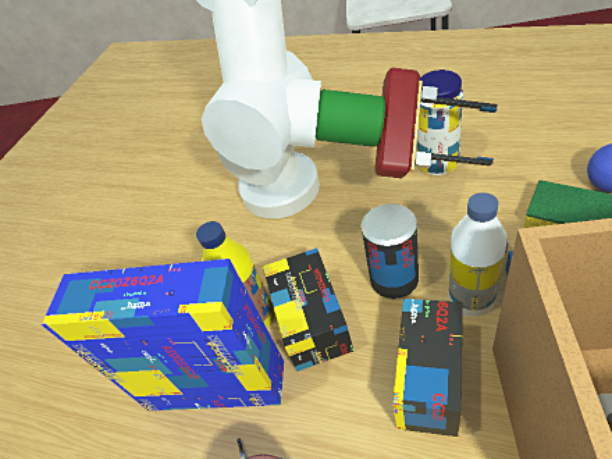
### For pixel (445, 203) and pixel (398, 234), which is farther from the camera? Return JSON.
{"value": "pixel (445, 203)"}

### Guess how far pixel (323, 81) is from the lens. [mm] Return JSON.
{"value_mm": 1019}

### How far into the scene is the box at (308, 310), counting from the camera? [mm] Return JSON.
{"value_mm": 570}

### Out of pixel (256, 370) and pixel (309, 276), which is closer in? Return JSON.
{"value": "pixel (256, 370)"}

